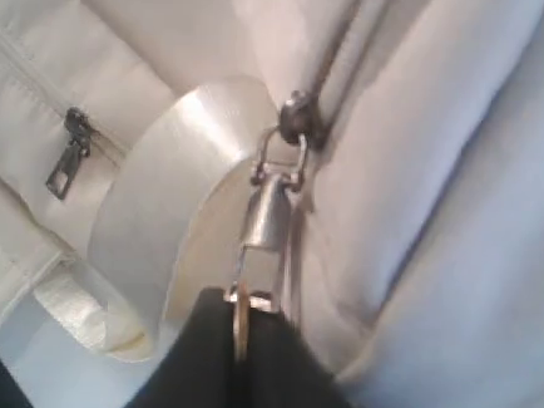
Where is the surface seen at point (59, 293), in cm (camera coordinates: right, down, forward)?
(-10.4, 4.3, 30.0)

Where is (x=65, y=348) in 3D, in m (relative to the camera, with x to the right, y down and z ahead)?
(-0.103, 0.072, 0.308)

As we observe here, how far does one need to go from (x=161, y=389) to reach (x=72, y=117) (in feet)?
0.589

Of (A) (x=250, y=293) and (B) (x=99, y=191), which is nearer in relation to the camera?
(A) (x=250, y=293)

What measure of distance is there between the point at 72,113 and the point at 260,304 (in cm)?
15.9

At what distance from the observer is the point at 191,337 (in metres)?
0.097

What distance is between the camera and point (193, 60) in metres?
0.223

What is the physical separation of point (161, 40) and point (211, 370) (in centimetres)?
16.6

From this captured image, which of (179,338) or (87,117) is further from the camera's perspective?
(87,117)

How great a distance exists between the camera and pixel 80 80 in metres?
0.235

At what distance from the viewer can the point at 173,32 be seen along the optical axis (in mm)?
225

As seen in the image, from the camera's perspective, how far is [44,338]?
1.021 ft

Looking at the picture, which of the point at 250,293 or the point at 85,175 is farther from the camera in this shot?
the point at 85,175

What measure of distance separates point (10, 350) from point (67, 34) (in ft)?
0.563

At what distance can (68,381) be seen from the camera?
30.9 cm

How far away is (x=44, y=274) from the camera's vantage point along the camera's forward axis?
0.293 meters

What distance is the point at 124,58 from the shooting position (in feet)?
0.752

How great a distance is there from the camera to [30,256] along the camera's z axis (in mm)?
293

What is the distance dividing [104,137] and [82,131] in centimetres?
1.0

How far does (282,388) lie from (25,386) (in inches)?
10.71

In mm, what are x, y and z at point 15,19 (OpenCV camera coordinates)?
(-103, -74, 241)
